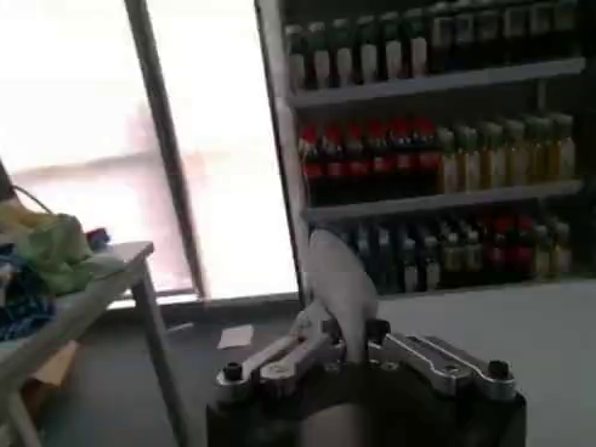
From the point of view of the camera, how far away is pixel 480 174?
4.032ft

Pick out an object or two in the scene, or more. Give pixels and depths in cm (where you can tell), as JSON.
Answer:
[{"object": "side table", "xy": [50, 316], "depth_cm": 67.3}, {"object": "T-shirt", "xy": [342, 286]}]

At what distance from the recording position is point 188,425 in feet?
3.712

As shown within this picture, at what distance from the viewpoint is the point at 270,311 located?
2.147 meters

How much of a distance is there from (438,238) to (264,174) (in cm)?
91.9

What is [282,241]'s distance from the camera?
202.3 centimetres

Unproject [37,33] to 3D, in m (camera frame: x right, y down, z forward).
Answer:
(-1.166, -0.852, 1.895)

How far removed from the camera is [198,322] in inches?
86.07

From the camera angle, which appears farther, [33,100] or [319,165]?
[33,100]

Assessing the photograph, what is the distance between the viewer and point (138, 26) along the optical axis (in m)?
1.782

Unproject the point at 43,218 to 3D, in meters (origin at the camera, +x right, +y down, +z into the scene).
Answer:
(-0.518, -0.011, 0.855)

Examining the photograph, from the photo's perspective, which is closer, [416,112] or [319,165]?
[319,165]

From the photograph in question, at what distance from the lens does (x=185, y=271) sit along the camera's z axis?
2179 millimetres

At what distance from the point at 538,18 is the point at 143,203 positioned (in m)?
1.841

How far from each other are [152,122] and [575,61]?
1718 mm

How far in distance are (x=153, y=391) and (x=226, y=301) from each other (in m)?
0.582

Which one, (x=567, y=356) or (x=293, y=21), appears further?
(x=293, y=21)

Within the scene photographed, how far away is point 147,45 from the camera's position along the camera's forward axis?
1811 millimetres
